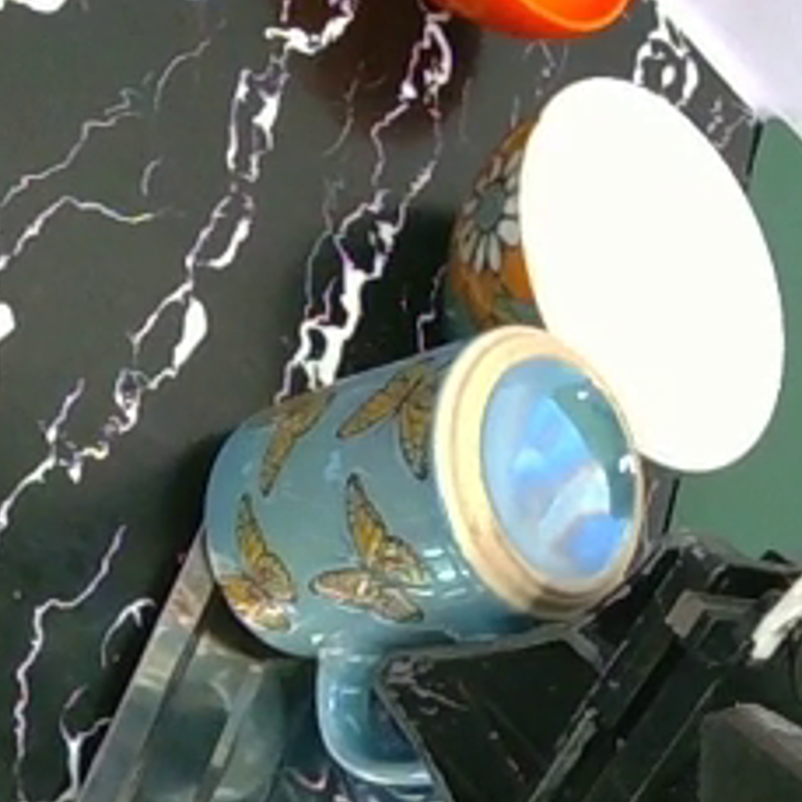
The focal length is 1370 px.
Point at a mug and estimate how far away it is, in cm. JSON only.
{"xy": [453, 492], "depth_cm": 35.2}
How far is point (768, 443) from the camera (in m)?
0.669
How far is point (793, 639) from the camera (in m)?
0.309
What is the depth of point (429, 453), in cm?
35.5
